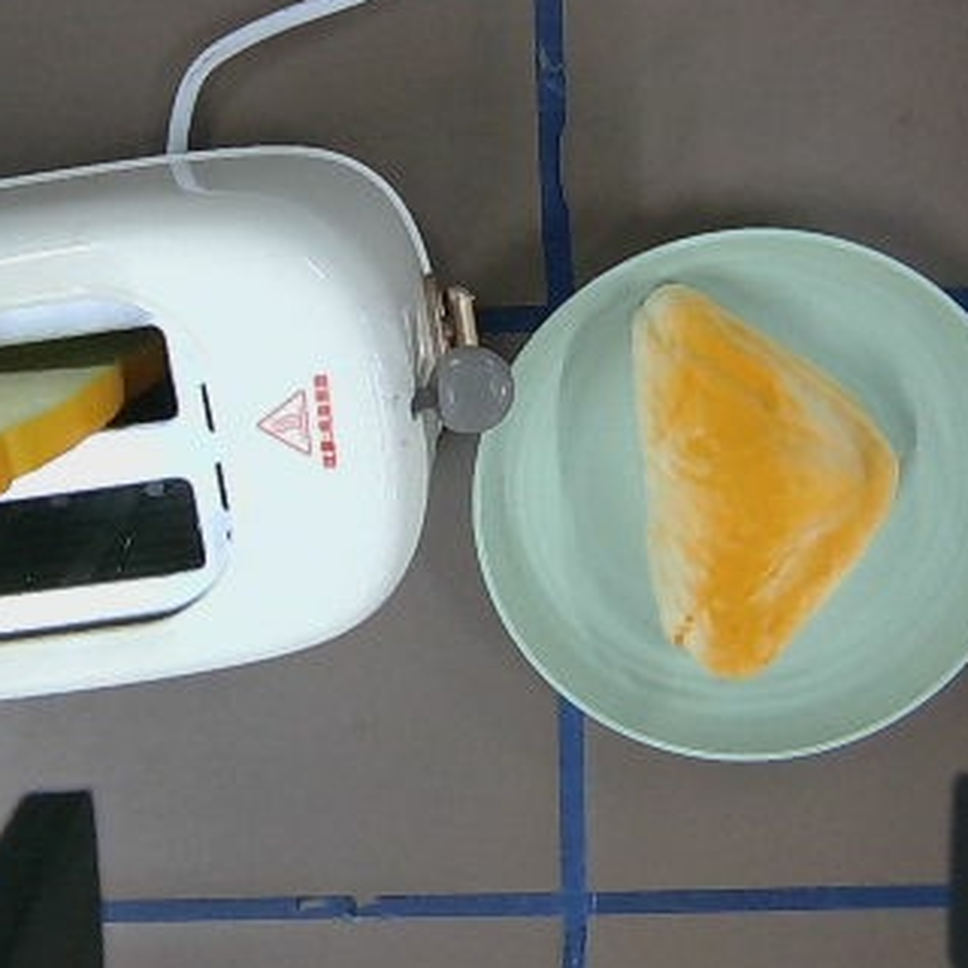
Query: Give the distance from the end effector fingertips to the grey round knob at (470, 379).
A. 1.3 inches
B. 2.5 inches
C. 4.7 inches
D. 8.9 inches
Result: D.
